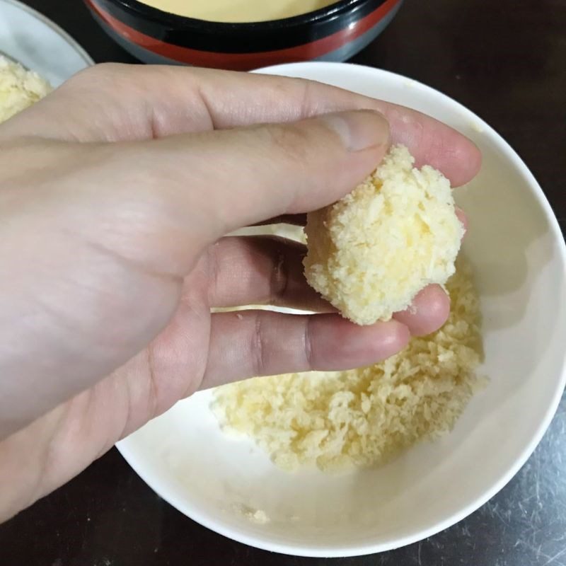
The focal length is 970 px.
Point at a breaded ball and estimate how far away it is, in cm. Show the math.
Pixel: (383, 240)
Edges: (330, 301), (443, 176)
Span in the image = sqrt((443 - 330)**2 + (301 - 176)**2) = 169 px
Real span ~ 3.9 cm
Depth = focal length * real span / span in the image = 970 * 3.9 / 169 = 22.4 cm
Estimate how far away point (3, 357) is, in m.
0.190
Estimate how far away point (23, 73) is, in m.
0.305
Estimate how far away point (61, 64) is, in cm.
30.3
